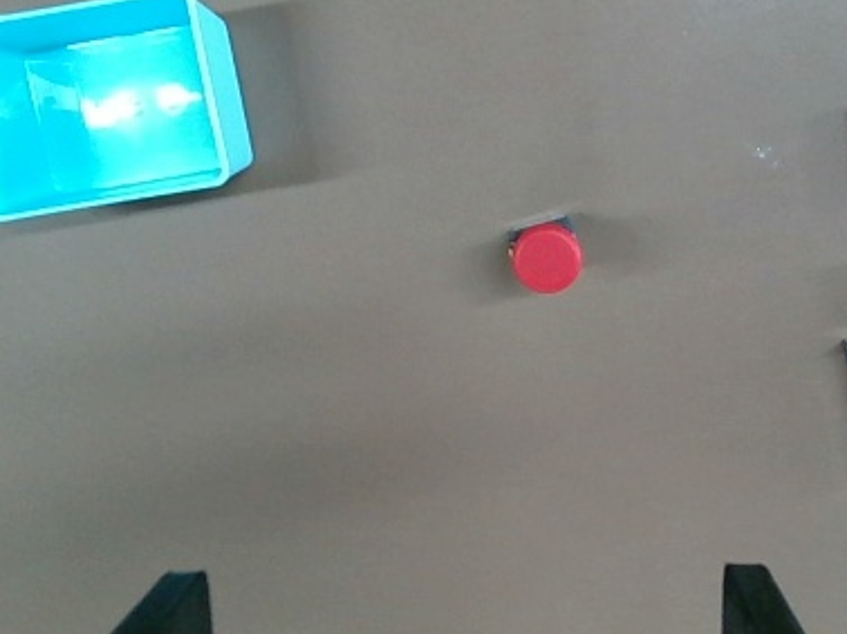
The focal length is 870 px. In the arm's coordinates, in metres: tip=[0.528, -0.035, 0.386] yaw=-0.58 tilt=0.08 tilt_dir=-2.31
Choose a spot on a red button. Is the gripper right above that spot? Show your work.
Red button: pixel (547, 256)
Going straight down, the gripper lands at: (515, 276)
Gap right in the picture ≈ 0.018 m
Gap up in the picture ≈ 0.011 m
Picture right, in the arm's axes = (cos(yaw), sin(yaw)) = (cos(-0.58), sin(-0.58)) = (0.836, -0.548)
Picture up, in the arm's axes = (-sin(yaw), cos(yaw)) = (0.548, 0.836)
Move = gap right × picture right + gap up × picture up = 0.018 × (0.836, -0.548) + 0.011 × (0.548, 0.836) = (0.021, -0.001) m
Goal = tip + move = (0.528, -0.035) + (0.021, -0.001) = (0.549, -0.036) m
Length of the move = √(0.021² + (-0.001)²) = 0.021 m
Lined up (within 0.02 m)? 0.021 ≥ 0.02, so no
